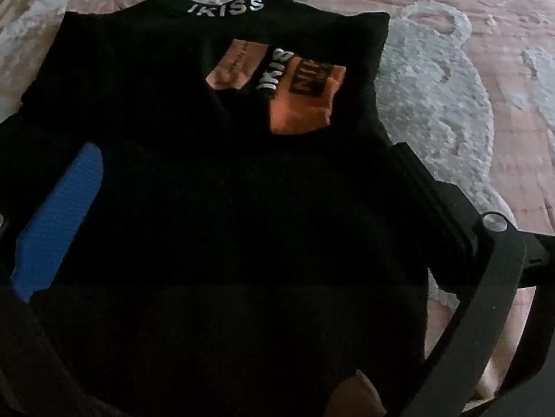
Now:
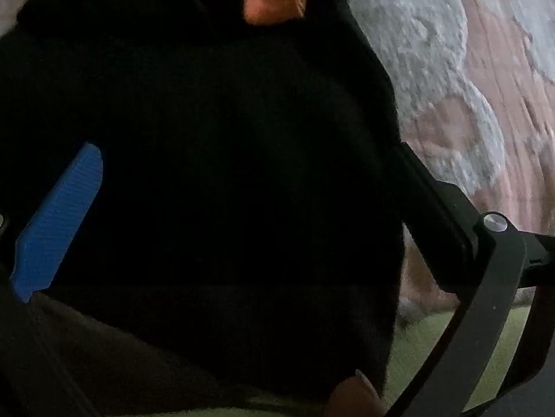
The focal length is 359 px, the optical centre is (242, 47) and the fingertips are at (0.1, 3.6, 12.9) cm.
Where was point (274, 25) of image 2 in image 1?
[301, 136]
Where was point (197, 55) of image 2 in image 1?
[219, 169]
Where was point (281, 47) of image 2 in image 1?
[309, 166]
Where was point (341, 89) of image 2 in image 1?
[372, 215]
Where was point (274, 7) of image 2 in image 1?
[301, 114]
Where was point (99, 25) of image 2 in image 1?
[112, 124]
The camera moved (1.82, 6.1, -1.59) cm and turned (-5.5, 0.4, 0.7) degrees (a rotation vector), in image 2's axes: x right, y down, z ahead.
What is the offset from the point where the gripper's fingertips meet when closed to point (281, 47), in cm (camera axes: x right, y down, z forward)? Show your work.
Same point in image 1: (309, 166)
Lens distortion: small
Corrected for the turn = (309, 166) rotated by (5.5, -0.4, -0.7) degrees = (306, 128)
Disparity in y = 128 − 47 = 81 px
Pixels from centre = 128 − 47 = 81 px
Depth = (focal length × move down − pixels from centre × move ahead) ÷ disparity = (359 × 6.1 − 81 × (-1.59)) ÷ 81 = (2189.9 − (-128.79)) ÷ 81 = 2318.69 ÷ 81 = 28.6 cm
Right of the camera = (x − centre x) × depth ÷ focal length = (281 − 242) × 28.6 ÷ 359 = 3.1 cm
Down from the camera = (y − centre y) × depth ÷ focal length = (47 − 47) × 28.6 ÷ 359 = 0.0 cm
Offset = (right, down, depth) − fingertips = (3.1, 0.0, 28.6) − (0.1, 3.6, 12.9) = (3.0, -3.6, 15.7) cm
Would closing now pinch that exact spot? no
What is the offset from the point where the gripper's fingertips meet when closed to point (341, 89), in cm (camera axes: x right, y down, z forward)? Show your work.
Same point in image 1: (372, 215)
Lens distortion: too large to triangulate
Depth ≈ 24.4 cm
Right of the camera ≈ 6.9 cm
Down from the camera ≈ 2.9 cm
Offset = (right, down, depth) − fingertips = (6.9, 2.9, 24.4) − (0.1, 3.6, 12.9) = (6.8, -0.7, 11.5) cm
Would closing now pinch that exact spot? no
